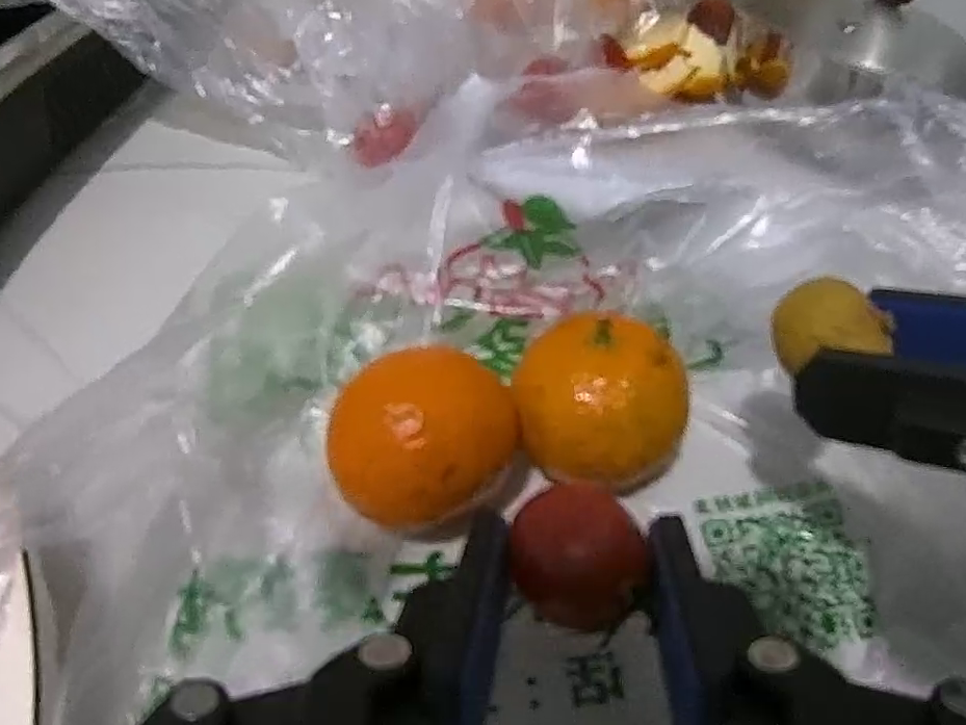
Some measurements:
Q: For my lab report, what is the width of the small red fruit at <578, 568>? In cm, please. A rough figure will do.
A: 3 centimetres
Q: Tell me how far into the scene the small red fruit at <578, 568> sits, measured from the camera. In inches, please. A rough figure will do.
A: 4 inches
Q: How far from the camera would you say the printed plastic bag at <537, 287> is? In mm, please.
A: 183 millimetres
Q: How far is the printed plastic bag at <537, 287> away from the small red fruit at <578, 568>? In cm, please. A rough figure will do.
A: 10 centimetres
